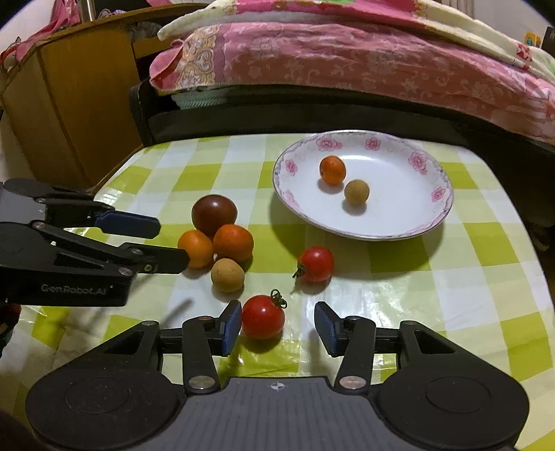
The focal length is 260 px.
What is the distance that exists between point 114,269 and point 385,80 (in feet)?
1.194

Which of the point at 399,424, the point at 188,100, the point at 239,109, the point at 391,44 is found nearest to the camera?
the point at 399,424

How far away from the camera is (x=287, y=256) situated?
21.8 centimetres

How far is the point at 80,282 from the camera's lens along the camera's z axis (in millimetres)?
85

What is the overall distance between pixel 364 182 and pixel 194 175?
20.9 centimetres

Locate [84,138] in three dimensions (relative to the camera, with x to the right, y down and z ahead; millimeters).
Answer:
(-569, -308, 542)

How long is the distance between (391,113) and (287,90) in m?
0.152

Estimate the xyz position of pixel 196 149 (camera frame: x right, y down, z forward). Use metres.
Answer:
(-0.124, -0.141, 0.352)

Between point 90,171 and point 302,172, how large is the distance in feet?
2.265

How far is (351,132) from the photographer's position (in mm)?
288

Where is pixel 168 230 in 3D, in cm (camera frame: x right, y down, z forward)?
(-11.6, -1.5, 25.1)

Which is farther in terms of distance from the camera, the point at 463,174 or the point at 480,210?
the point at 463,174

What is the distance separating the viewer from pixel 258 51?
283 mm

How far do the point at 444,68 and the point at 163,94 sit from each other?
447 millimetres

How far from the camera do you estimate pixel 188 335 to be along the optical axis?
8.0 cm

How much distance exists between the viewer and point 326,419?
44 mm

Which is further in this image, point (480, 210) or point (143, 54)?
point (143, 54)

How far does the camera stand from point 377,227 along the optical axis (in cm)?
21.9

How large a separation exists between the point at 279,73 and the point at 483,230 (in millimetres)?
321

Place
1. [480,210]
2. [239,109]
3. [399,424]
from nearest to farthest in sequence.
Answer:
[399,424], [480,210], [239,109]

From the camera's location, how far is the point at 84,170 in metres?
0.573

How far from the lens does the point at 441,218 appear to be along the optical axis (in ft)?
0.590
